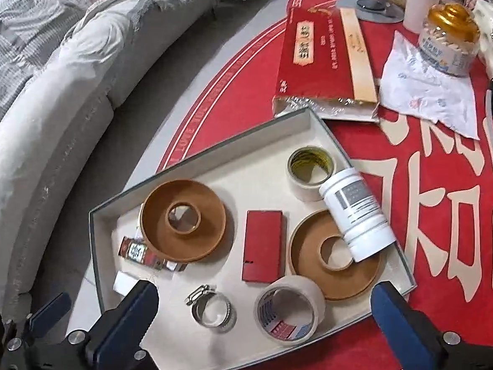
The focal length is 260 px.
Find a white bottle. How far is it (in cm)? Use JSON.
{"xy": [357, 213], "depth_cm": 18.3}
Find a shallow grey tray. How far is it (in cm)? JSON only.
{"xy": [94, 232], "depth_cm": 25.2}
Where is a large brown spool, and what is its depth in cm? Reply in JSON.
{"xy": [183, 226], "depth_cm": 24.0}
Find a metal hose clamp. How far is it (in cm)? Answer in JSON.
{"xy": [213, 310], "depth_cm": 22.4}
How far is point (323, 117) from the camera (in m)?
0.271
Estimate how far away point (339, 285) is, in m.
0.207
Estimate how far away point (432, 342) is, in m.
0.062
